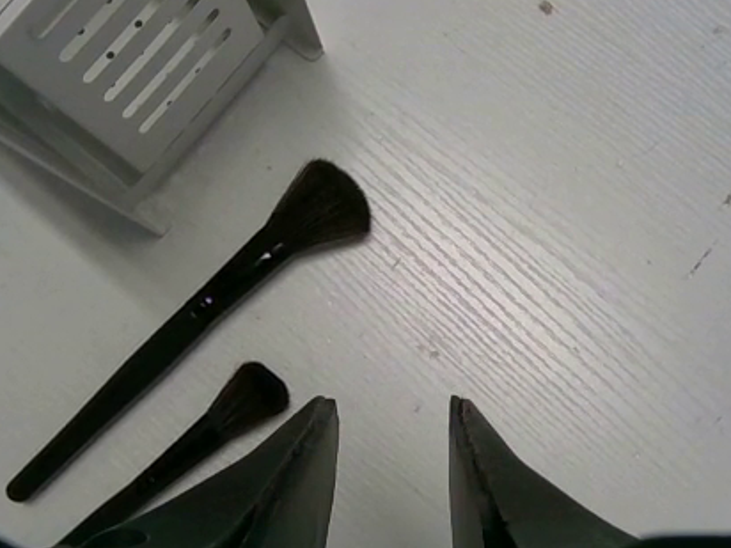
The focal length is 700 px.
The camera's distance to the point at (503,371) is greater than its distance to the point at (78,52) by 0.058 m.
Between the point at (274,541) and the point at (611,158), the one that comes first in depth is the point at (274,541).
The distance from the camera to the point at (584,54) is 0.300 m.
